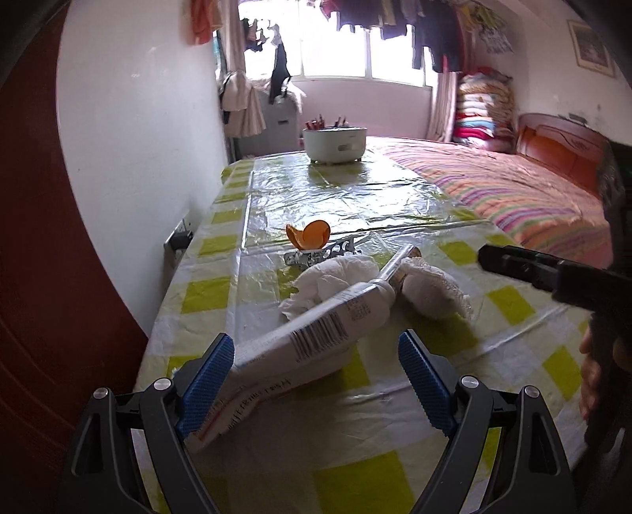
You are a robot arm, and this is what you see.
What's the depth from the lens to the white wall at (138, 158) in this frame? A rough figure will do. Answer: 0.43 metres or so.
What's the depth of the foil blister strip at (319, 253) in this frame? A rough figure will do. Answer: 0.28 metres or so.
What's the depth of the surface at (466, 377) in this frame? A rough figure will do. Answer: 0.07 metres or so.
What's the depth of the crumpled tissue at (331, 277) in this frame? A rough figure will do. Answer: 0.22 metres or so.
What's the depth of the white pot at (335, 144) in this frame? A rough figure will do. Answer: 0.66 metres or so.
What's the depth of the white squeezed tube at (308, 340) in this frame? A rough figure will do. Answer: 0.12 metres or so.
